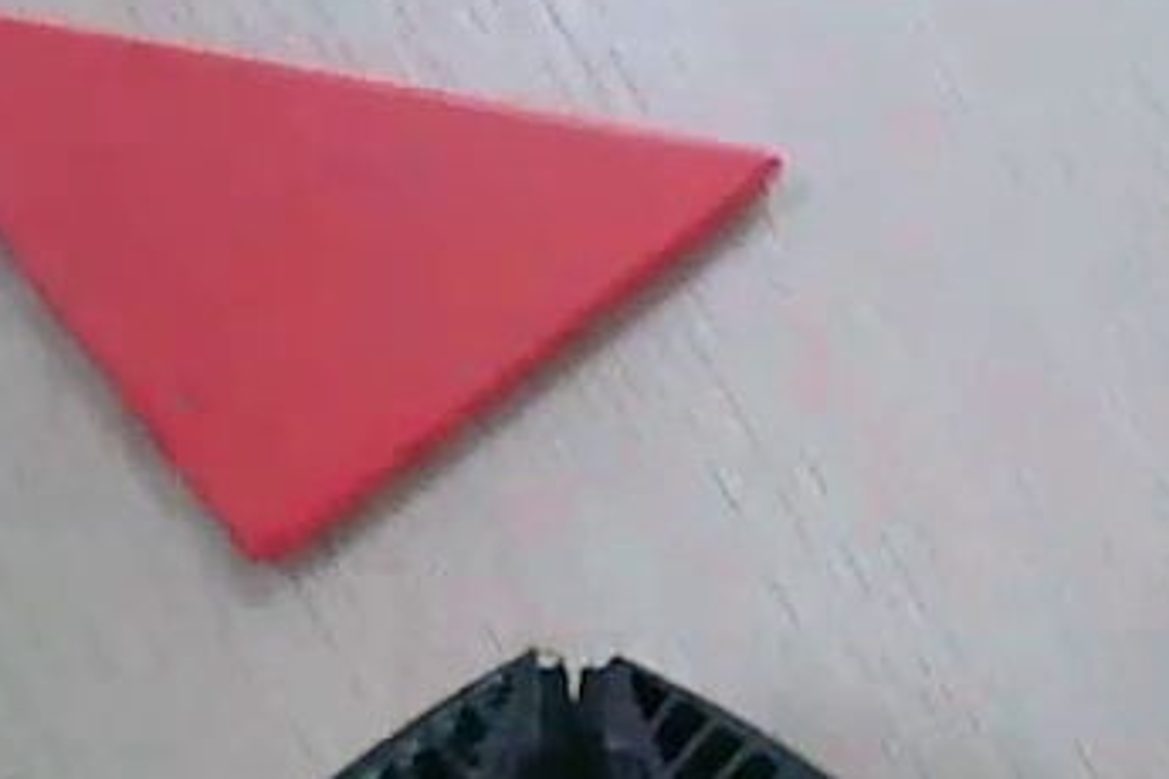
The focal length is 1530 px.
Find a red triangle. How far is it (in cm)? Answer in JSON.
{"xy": [296, 269], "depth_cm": 16.4}
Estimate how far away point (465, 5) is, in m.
0.170
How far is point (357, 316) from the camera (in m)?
0.164
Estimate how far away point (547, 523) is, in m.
0.167
